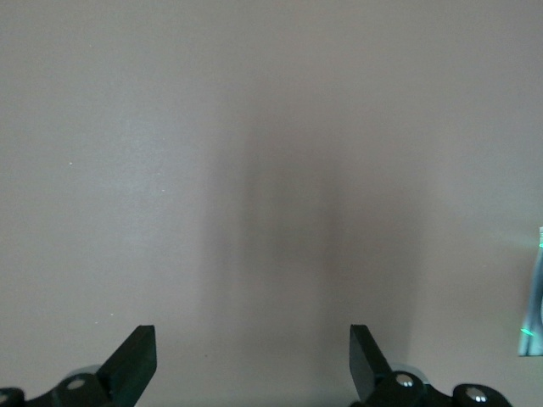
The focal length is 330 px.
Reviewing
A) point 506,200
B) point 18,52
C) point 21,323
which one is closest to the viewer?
point 18,52

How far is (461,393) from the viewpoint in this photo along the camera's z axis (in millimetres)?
96

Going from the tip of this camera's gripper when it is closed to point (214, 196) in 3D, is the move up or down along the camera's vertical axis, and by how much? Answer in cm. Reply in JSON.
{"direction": "up", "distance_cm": 7.5}

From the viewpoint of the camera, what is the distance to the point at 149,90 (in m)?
0.348

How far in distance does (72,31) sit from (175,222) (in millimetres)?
218

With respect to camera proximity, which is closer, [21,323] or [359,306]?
[21,323]

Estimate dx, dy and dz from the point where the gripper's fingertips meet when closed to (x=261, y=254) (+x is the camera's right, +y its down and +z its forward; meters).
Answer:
(-0.004, -0.006, 0.225)

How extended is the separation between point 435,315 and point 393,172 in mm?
209

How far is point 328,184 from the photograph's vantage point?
40.0 cm

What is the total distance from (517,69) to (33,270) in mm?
644

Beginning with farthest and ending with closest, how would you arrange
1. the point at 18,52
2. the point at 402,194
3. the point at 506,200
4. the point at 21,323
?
the point at 506,200, the point at 402,194, the point at 21,323, the point at 18,52

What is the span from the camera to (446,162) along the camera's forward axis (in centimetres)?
43.3

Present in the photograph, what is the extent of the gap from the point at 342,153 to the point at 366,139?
3.7 centimetres

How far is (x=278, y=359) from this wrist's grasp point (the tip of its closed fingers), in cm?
27.2

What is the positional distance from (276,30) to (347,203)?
0.713 ft

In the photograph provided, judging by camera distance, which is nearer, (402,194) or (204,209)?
(204,209)

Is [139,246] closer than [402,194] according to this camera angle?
Yes

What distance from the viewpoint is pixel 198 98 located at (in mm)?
359

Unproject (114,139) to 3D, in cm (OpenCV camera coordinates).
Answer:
(-16.9, -7.1, 34.5)

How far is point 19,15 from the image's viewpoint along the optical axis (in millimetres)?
318

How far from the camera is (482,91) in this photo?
436 mm

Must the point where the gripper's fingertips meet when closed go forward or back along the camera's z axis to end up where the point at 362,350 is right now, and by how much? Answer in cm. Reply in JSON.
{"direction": "back", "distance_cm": 3.9}

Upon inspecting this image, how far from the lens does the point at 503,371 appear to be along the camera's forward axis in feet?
1.589

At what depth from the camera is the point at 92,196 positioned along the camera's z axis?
0.345 metres

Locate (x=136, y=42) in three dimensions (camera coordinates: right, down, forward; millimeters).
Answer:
(-144, -172, 341)

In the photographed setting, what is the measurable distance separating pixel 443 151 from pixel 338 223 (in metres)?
0.172

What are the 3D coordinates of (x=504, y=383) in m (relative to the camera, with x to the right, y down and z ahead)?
(0.343, 0.263, 0.487)
